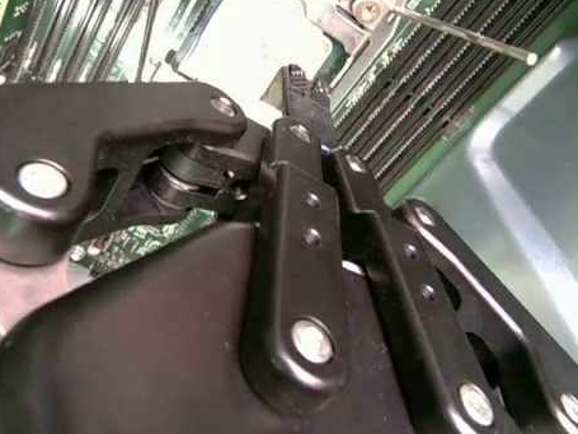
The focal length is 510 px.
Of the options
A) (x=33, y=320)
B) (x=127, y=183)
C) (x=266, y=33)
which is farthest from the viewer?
(x=266, y=33)

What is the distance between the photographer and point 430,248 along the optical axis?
12.1cm

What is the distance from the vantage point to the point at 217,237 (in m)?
0.087

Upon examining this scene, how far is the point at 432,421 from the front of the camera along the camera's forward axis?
73 millimetres

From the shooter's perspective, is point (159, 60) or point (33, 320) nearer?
point (33, 320)

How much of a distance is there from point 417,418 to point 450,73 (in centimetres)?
15.1

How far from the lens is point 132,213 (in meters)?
0.105

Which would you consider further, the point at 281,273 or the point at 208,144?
the point at 208,144

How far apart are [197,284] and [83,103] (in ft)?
0.134

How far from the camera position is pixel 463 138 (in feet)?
0.700

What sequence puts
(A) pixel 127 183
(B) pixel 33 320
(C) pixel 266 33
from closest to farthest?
(B) pixel 33 320, (A) pixel 127 183, (C) pixel 266 33

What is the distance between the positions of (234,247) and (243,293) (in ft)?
0.034

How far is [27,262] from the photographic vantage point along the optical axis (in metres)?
0.072

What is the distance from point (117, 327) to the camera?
0.063 metres

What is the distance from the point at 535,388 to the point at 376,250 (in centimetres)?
3.9

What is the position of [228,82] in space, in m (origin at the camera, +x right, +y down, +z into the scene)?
(-0.023, -0.050, 0.187)

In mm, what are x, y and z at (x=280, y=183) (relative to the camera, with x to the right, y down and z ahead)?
(-2, -7, 100)

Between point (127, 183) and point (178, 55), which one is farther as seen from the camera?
point (178, 55)

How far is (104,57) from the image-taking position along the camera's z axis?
0.602 ft

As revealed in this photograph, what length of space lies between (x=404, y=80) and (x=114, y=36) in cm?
11.0

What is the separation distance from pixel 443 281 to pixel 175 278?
0.069m

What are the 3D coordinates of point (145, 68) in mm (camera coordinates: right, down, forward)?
(-54, -56, 186)

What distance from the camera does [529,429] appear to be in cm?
9.5
